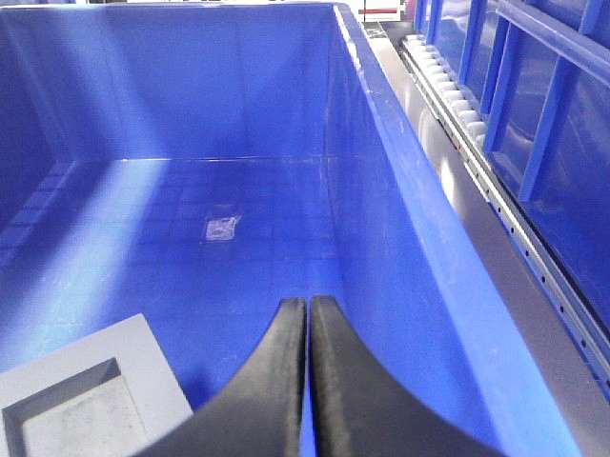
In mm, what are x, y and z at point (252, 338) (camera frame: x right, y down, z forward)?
(-38, 90, 336)

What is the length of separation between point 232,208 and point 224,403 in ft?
1.33

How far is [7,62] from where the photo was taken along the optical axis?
0.46 meters

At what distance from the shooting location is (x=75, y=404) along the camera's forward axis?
0.743 ft

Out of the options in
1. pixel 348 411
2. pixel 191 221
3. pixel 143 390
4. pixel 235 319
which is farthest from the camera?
pixel 191 221

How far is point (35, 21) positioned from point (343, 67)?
1.014ft

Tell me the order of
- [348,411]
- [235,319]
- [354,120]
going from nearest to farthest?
[348,411] < [354,120] < [235,319]

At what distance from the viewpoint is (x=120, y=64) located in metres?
0.48

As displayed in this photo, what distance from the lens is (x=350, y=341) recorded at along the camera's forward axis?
92 mm

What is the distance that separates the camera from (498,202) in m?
0.49

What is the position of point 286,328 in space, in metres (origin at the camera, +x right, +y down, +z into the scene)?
(-0.004, 0.024, 0.097)

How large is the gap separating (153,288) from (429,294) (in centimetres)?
27.7

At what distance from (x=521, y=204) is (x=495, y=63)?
0.18 m

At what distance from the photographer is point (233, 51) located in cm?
48.0

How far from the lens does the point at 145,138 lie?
0.53 metres

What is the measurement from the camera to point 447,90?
2.269 ft

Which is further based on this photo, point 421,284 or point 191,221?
point 191,221

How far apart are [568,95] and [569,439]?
35.2 centimetres

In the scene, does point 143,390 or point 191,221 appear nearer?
point 143,390

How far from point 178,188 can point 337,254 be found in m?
0.20

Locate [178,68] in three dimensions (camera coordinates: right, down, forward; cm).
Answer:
(-13.0, -14.9, 48.8)

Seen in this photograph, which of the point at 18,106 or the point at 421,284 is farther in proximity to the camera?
the point at 18,106

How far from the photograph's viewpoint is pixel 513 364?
121mm
